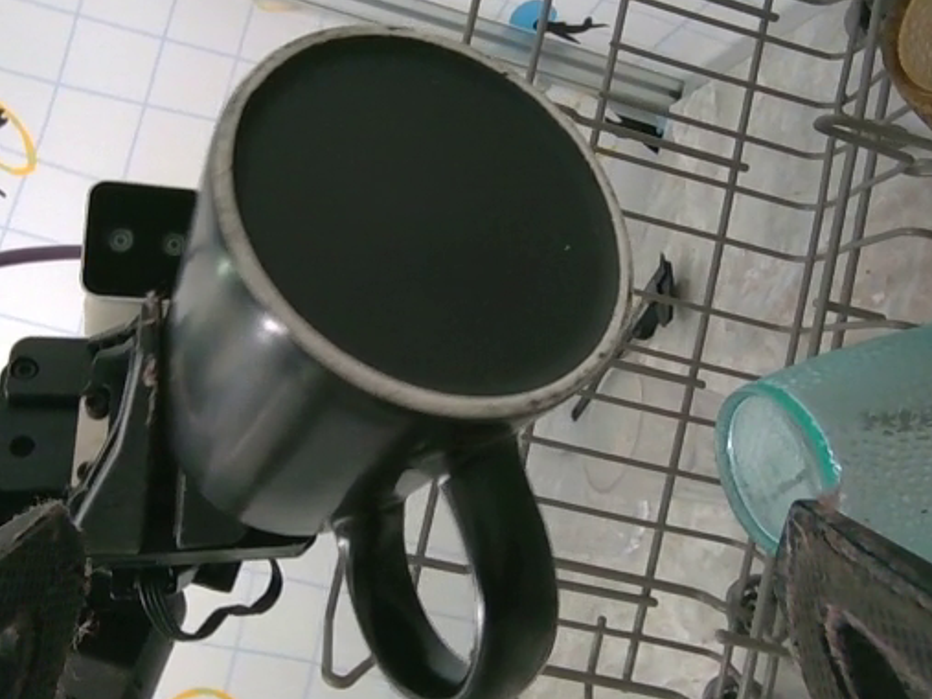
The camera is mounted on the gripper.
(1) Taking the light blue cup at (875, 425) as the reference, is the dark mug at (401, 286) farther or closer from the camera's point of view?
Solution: closer
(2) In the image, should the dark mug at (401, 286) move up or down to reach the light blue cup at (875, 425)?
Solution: down
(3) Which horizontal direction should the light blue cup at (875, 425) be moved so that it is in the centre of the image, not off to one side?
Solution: left
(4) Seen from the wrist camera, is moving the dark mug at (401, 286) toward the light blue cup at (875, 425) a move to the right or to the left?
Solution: right
